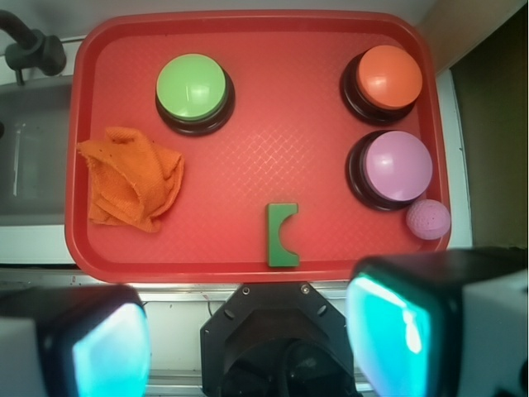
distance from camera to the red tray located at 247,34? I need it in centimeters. 32.0 centimeters
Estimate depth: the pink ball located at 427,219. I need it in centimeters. 26.5 centimeters
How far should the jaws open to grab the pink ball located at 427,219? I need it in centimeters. 4.2 centimeters
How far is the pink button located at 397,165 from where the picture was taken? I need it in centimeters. 26.2 centimeters
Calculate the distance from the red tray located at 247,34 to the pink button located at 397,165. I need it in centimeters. 23.0 centimeters
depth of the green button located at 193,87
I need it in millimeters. 285 millimeters
